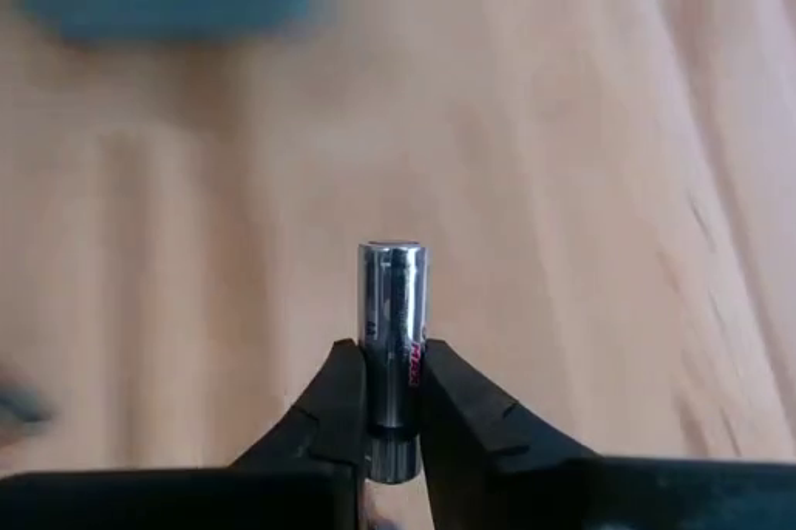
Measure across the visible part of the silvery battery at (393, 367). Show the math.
Real size ≈ 4.5 cm
Opposite edges: (393, 243), (393, 482)
Size in pixels = 482 - 243 = 239 px
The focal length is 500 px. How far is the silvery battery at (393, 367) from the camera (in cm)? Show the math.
Depth = focal length × real size / size in pixels = 500 × 4.5 / 239 = 9.4 cm
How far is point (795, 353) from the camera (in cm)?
22.6
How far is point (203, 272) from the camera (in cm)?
26.6
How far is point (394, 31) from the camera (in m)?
0.286
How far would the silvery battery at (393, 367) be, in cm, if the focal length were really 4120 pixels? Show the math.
Depth = focal length × real size / size in pixels = 4120 × 4.5 / 239 = 77.6 cm
